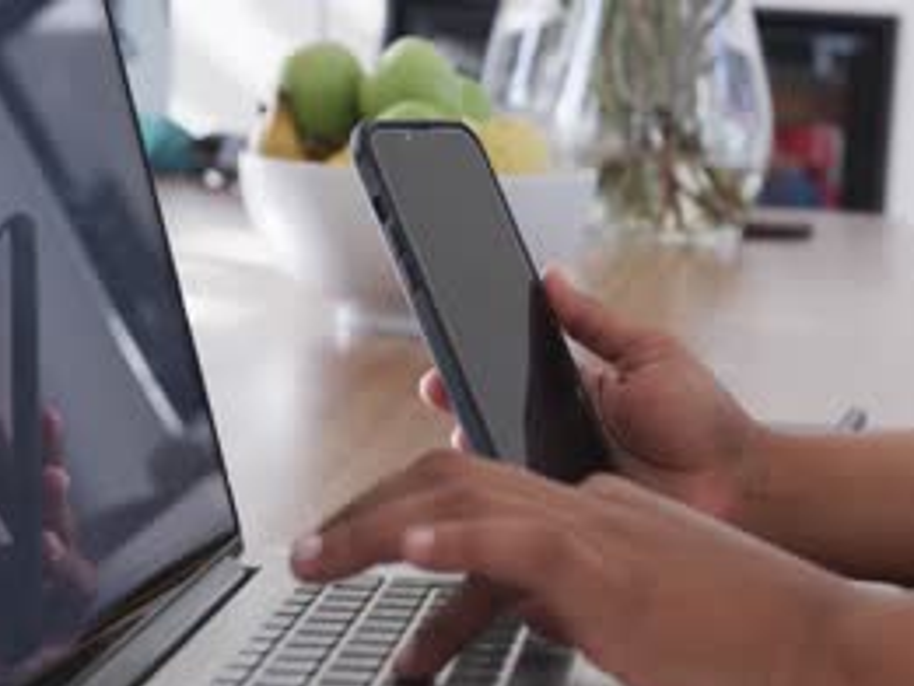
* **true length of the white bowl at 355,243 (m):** 0.20
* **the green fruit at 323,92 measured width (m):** 0.07
